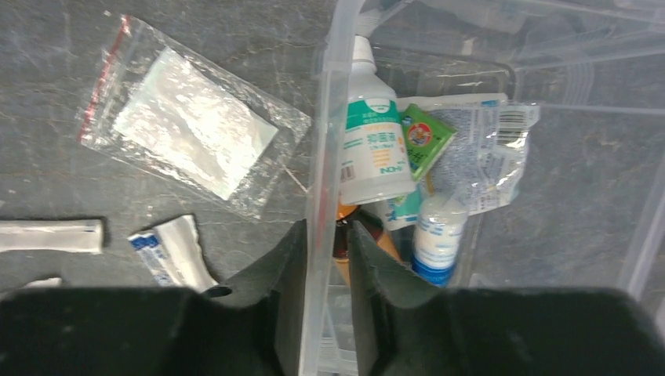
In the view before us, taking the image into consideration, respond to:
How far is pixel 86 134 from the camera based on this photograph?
222 millimetres

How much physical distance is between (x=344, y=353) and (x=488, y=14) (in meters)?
0.292

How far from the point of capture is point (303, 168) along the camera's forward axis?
0.249 meters

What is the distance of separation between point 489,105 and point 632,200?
0.194 m

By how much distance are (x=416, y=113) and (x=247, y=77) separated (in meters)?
0.115

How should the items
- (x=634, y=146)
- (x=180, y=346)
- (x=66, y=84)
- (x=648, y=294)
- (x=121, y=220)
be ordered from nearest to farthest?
(x=180, y=346) → (x=66, y=84) → (x=121, y=220) → (x=634, y=146) → (x=648, y=294)

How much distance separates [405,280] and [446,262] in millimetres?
164

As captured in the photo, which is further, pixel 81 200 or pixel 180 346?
pixel 81 200

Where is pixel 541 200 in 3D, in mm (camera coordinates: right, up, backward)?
(179, -10, -287)

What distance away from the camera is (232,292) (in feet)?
0.233

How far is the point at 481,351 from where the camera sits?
0.030m

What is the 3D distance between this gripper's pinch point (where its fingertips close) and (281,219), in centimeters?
11.3

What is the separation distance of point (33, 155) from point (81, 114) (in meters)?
0.042

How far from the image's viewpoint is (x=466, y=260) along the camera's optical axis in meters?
0.291

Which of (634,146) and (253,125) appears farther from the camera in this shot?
(634,146)

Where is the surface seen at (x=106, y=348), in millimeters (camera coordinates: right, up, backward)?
(-20, -14, -30)

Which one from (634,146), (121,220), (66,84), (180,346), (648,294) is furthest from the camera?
(648,294)

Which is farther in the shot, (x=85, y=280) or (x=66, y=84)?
(x=85, y=280)

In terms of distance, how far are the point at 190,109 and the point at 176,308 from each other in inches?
8.63

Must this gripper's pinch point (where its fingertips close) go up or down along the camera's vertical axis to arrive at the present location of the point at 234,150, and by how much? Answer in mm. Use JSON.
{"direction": "up", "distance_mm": 44}

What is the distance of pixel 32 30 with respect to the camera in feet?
0.666

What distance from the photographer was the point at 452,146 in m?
0.224

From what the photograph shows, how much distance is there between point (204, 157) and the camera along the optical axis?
23.6cm

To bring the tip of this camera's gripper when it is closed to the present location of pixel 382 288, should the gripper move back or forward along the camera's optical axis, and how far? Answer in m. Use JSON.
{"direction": "back", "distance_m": 0.075}

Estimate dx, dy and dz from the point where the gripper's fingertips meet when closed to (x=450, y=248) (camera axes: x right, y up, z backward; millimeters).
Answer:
(80, -22, -72)

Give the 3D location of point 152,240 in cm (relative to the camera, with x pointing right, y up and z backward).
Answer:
(-12.4, -3.6, -23.5)

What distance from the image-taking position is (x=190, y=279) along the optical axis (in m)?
0.250
